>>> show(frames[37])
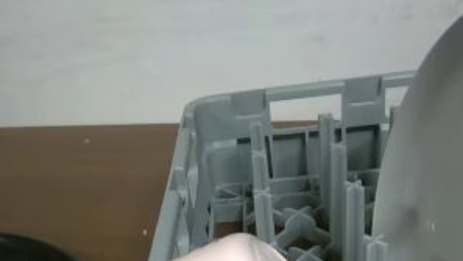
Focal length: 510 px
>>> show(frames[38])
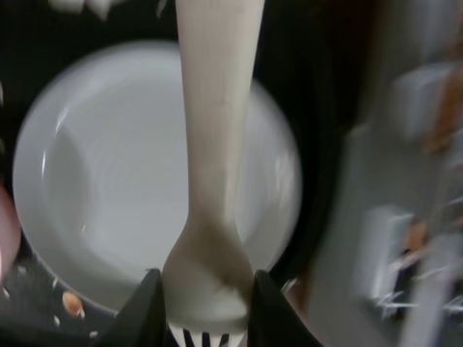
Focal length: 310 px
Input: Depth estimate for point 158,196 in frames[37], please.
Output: Around 50.7 centimeters.
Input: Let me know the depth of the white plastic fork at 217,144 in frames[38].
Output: Depth: 7.9 centimeters.
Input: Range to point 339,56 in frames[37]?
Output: I'd say 59.9 centimeters.
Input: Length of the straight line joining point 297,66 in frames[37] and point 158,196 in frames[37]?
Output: Estimated: 23.2 centimeters.
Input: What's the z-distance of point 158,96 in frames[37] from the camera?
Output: I'd estimate 67.3 centimeters.
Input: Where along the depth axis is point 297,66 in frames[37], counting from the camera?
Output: 61.6 centimeters, roughly.
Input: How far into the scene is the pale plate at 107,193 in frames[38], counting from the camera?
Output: 21.7 centimeters from the camera.
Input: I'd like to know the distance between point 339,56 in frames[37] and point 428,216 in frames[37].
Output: Approximately 32.4 centimeters.
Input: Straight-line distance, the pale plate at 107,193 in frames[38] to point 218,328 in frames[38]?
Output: They're about 16.0 centimeters apart.
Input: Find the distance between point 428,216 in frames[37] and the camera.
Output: Approximately 30.3 centimeters.
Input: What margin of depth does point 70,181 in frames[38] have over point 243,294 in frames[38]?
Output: About 13.0 centimeters further away.
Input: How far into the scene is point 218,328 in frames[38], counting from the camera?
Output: 8.4 centimeters or so.
